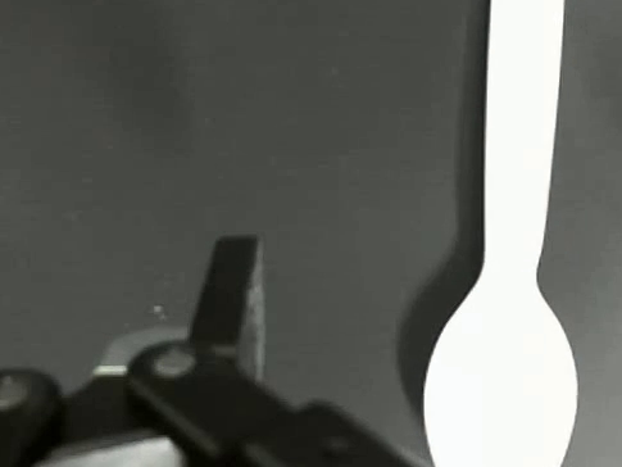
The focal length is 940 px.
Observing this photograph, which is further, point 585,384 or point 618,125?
point 585,384

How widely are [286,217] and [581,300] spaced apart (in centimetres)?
6.4

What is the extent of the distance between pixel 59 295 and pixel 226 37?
0.211 feet

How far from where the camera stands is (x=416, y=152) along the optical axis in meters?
0.18

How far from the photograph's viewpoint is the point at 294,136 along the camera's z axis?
0.605ft

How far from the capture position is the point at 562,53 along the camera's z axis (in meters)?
0.18

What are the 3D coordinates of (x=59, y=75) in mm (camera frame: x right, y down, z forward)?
(-48, -30, 180)

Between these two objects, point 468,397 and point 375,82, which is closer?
point 375,82

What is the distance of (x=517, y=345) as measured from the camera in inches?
7.73

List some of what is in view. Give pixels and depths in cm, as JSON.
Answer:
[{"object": "spoon", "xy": [525, 58], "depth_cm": 17.6}]

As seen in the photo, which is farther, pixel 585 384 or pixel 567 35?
pixel 585 384

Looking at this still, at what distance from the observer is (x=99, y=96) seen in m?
0.18

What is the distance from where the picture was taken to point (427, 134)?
0.18 meters

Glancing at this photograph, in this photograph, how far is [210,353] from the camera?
12.1 cm

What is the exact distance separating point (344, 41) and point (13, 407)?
98 millimetres

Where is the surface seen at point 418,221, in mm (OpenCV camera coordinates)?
(22, -3, 191)

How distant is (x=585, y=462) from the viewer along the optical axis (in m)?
0.21
